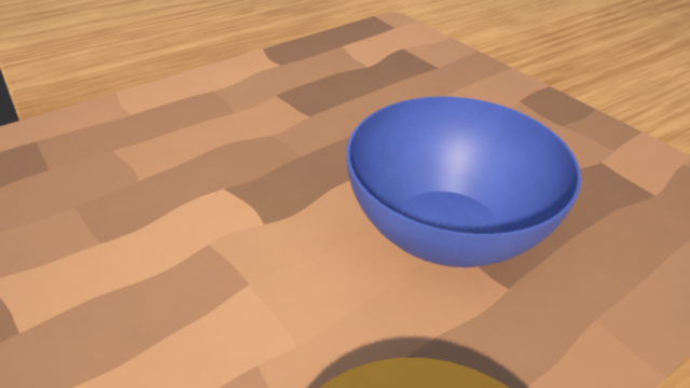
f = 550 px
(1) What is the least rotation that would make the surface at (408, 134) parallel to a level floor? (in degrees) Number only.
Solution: 66
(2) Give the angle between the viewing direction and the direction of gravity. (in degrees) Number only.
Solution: 50
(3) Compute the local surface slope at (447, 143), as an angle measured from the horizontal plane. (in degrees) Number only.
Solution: 59
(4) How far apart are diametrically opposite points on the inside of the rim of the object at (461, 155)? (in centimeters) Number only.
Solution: 10.2
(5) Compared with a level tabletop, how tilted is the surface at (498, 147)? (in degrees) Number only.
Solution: 62
